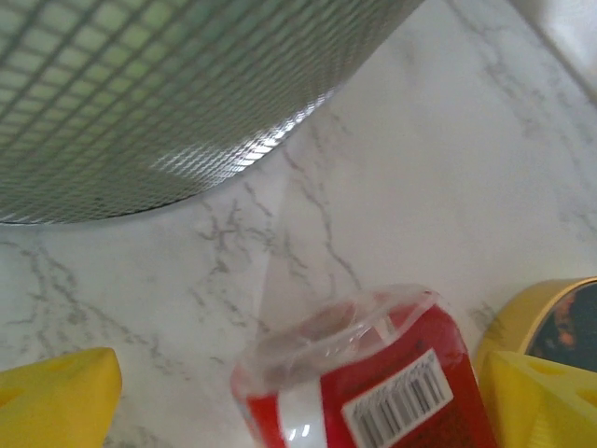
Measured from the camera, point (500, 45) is 206 millimeters away.
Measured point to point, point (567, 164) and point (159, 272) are 220 millimeters apart.
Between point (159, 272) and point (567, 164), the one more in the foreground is point (159, 272).
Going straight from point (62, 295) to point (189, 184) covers 51 millimeters.
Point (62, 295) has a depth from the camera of 108 millimeters.
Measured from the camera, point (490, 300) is 164 millimeters away.
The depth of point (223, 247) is 128 millimeters.
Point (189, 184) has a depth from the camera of 103 millimeters.
